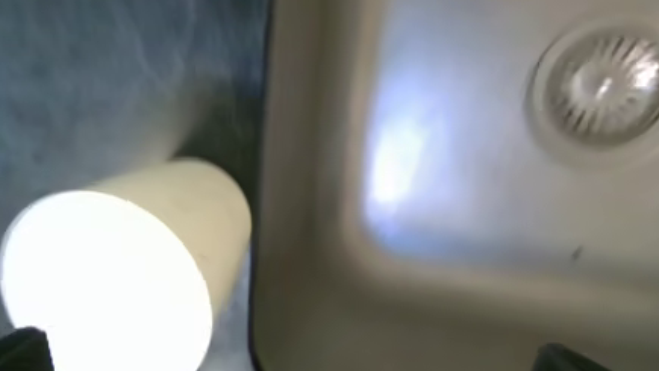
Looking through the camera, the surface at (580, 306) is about 22.3 centimeters away.
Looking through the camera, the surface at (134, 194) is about 14.6 centimeters away.
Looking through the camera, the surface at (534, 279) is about 22.5 centimeters away.
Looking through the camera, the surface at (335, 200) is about 22.3 centimeters away.
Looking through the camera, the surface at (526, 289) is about 22.5 centimeters away.
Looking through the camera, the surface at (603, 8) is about 19.4 centimeters away.
